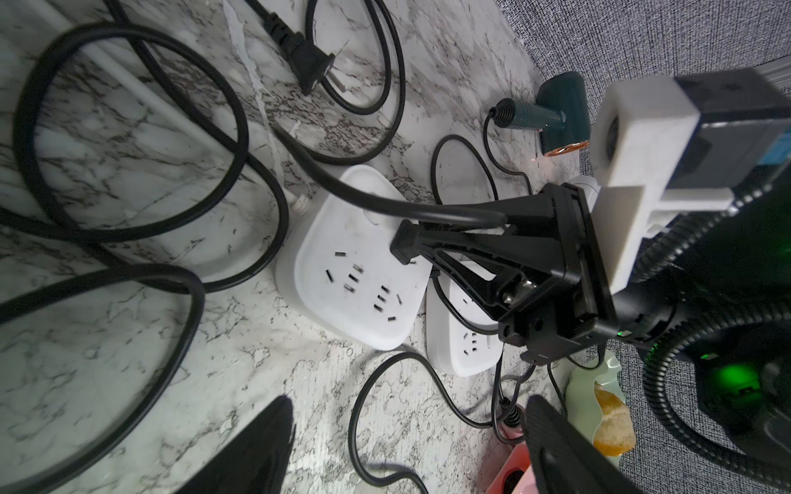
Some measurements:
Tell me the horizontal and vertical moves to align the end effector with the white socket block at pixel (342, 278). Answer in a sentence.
The end effector points straight at the white socket block at pixel (342, 278) after shifting 3.5 centimetres to the left and 0.5 centimetres up.
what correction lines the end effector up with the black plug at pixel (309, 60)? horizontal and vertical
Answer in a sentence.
For a straight-on approach to the black plug at pixel (309, 60), shift the end effector 5.8 centimetres to the left and 10.9 centimetres up.
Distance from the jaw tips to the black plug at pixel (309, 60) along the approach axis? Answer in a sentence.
The remaining forward travel before the fingers are even with the black plug at pixel (309, 60) is 13.7 centimetres.
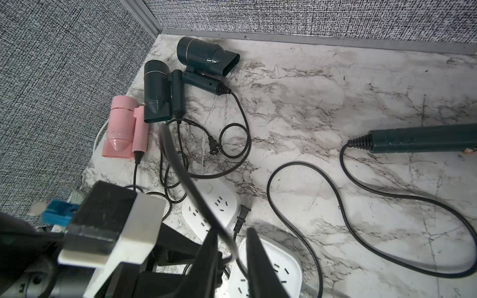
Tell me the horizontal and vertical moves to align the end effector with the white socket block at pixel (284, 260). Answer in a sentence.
The end effector points straight at the white socket block at pixel (284, 260) after shifting 7.5 centimetres to the right and 16.3 centimetres down.
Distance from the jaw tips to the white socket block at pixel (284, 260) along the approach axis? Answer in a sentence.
The remaining forward travel before the fingers are even with the white socket block at pixel (284, 260) is 8.7 centimetres.
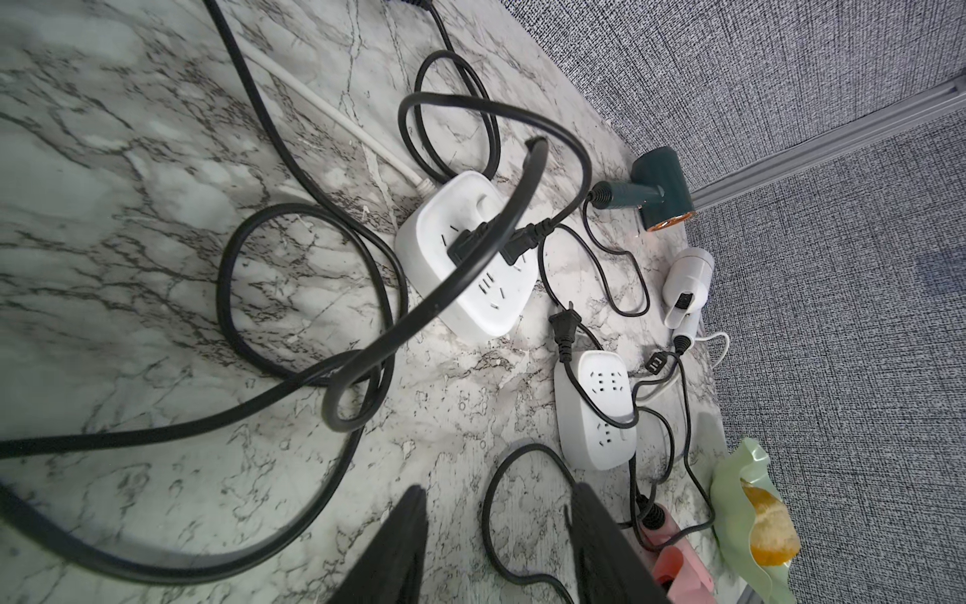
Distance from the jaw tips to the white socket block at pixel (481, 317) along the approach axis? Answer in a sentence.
The remaining forward travel before the fingers are even with the white socket block at pixel (481, 317) is 12.8 centimetres.
